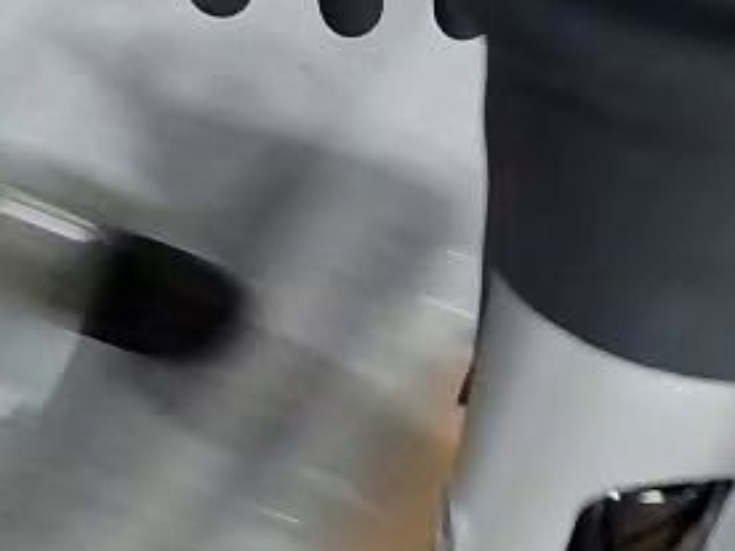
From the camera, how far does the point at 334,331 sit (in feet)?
1.655

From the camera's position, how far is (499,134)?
71 mm

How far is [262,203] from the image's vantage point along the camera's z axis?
0.504m

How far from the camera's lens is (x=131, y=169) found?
493mm

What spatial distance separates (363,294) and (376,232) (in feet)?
0.131

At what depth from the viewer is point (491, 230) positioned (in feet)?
0.253

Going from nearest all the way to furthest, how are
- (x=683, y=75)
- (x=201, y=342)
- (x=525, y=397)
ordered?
(x=683, y=75) → (x=525, y=397) → (x=201, y=342)

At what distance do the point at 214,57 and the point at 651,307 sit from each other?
48.1 cm

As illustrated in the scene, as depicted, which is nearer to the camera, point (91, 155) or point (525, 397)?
point (525, 397)

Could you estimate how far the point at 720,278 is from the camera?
0.200 feet

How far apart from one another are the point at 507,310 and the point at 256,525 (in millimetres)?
440

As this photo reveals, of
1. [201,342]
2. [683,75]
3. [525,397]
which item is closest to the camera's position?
[683,75]

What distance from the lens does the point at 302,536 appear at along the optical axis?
491mm

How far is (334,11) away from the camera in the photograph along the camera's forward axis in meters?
0.182

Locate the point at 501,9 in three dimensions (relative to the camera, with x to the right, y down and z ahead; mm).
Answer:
(10, -21, 60)

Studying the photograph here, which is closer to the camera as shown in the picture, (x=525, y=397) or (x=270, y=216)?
(x=525, y=397)

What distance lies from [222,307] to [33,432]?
0.119 metres

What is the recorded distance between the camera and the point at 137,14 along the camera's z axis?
0.505 m

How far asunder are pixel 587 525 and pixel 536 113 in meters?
0.043

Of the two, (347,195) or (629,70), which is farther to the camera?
(347,195)

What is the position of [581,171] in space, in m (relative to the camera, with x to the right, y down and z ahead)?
(0.017, -0.008, 0.062)

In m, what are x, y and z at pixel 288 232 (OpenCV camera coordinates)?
(-0.047, -0.028, 0.505)

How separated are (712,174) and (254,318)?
45.1 centimetres
